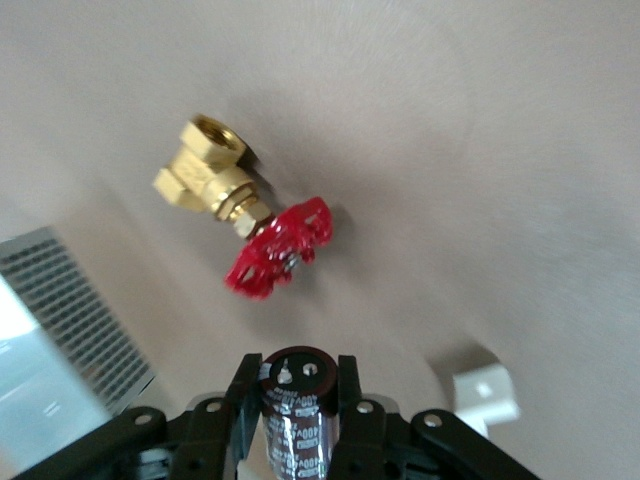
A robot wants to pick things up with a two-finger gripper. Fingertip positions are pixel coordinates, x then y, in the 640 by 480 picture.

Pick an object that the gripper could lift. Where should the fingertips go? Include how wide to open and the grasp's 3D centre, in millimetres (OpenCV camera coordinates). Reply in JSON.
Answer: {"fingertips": [[249, 300], [344, 157]], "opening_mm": 80, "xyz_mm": [-13, -3, 162]}

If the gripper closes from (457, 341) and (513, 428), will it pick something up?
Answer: Yes

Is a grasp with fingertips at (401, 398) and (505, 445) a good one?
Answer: No

